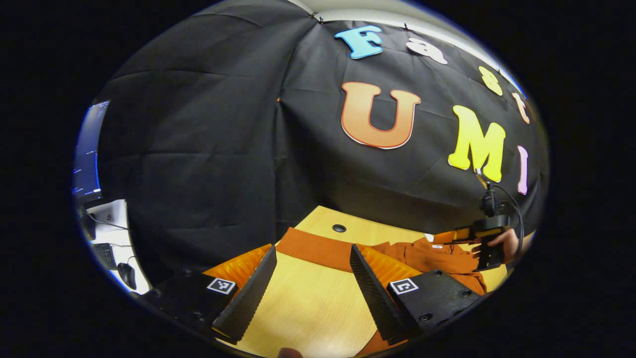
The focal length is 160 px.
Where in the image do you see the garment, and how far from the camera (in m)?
[432, 256], 0.365 m

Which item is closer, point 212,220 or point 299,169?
point 212,220

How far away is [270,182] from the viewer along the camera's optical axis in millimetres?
648

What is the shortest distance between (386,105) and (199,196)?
0.773m

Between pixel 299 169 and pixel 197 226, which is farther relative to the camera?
pixel 299 169

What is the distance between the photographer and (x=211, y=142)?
442 mm

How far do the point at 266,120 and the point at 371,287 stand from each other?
0.649 metres

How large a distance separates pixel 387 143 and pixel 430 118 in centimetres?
21.4

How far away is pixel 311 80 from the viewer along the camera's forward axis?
537 millimetres

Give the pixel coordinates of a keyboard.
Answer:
[105, 253]

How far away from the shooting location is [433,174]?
45.8cm

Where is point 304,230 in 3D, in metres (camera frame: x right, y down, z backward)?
(-0.038, 0.176, -0.492)

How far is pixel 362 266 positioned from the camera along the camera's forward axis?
10.0cm

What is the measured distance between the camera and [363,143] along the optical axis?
21.02 inches

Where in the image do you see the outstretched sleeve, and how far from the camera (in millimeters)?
(310,248), 401 millimeters

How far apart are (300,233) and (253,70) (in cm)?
70.6

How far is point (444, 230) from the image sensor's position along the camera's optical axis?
1.596ft

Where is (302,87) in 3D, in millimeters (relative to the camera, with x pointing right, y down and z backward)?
(-57, -451, -550)

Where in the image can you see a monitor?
[87,159]

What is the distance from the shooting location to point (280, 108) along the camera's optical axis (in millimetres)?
589

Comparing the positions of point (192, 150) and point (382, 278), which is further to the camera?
point (192, 150)

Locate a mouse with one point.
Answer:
[126,275]
